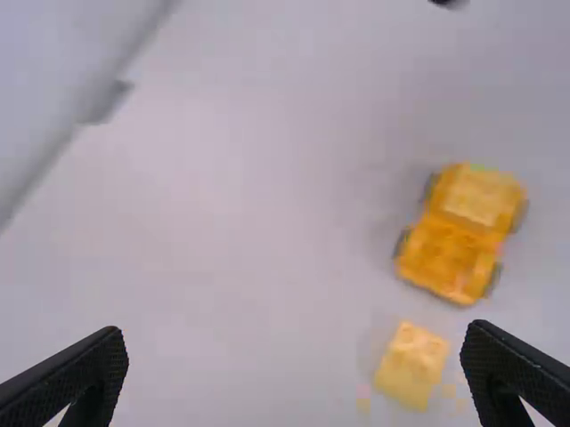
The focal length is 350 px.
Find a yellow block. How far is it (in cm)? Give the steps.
Position in the image: (412, 366)
Edge pixels: (396, 398), (429, 332)
Span in the image = sqrt((429 - 396)**2 + (398 - 332)**2) = 74 px
Real span ~ 4.5 cm
Distance from the camera = focal length * real span / span in the image = 350 * 4.5 / 74 = 21.3 cm
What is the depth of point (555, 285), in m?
0.228
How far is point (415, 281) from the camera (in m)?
0.233
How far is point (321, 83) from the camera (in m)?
0.348
